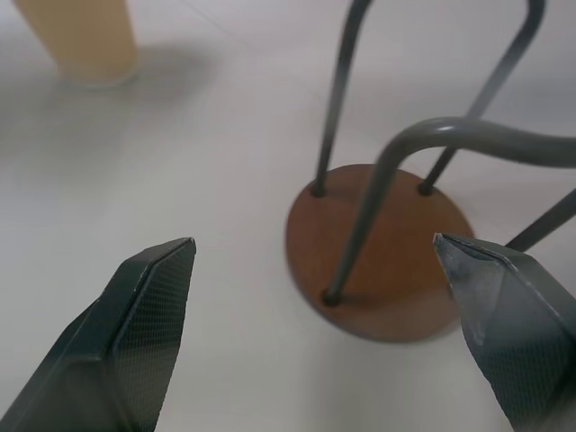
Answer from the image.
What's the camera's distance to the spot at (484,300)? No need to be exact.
Depth: 8 centimetres.
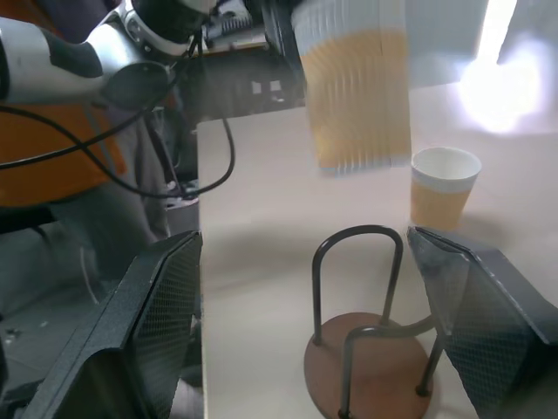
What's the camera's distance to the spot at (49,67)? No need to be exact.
Depth: 27 centimetres.
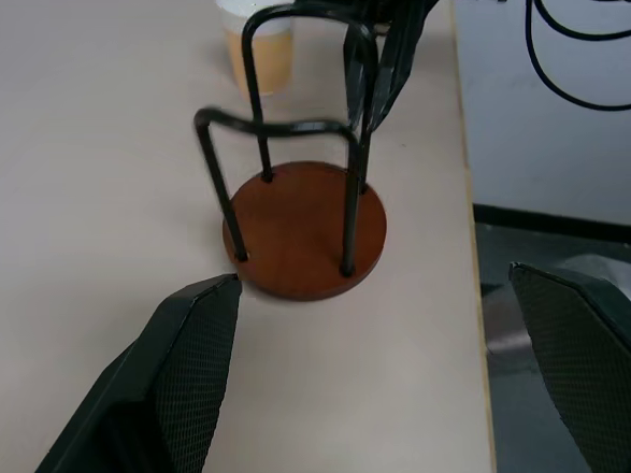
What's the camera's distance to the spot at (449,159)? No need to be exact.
Depth: 34 centimetres.
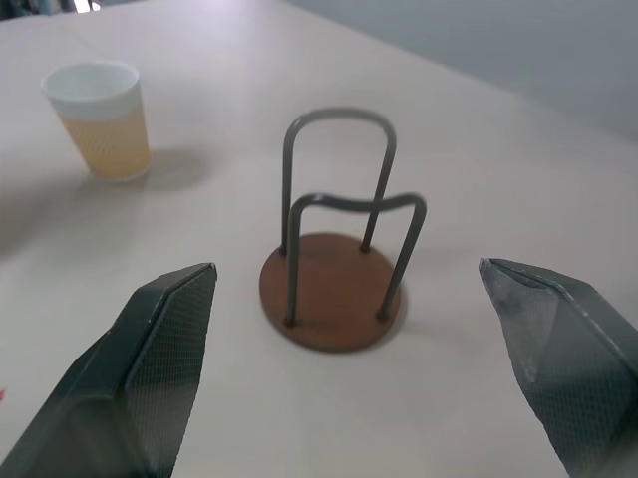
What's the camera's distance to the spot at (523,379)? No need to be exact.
Depth: 8 centimetres.
